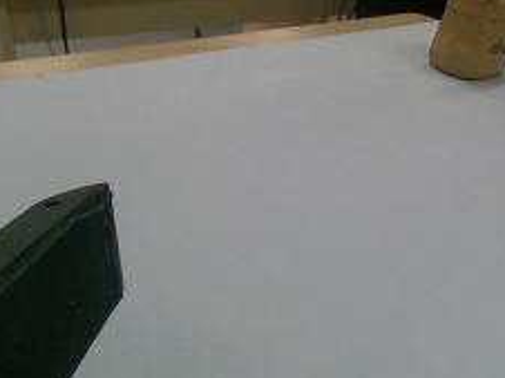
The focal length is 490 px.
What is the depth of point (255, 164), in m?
0.301
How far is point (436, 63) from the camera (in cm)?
48.8
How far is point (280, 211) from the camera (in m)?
0.264
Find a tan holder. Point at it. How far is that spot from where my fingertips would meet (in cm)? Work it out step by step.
Where the fingertips would meet: at (352, 222), depth: about 11.2 cm
Tan holder: at (477, 32), depth: about 45.3 cm
Forward = object depth - fingertip depth = 45.3 - 11.2 = 34.1 cm
Right of the fingertips: about 15.0 cm
Down from the fingertips: about -15.8 cm
Total distance = sqrt(forward^2 + right^2 + down^2) = sqrt(34.1^2 + 15.0^2 + (-15.8)^2) = 40.5 cm
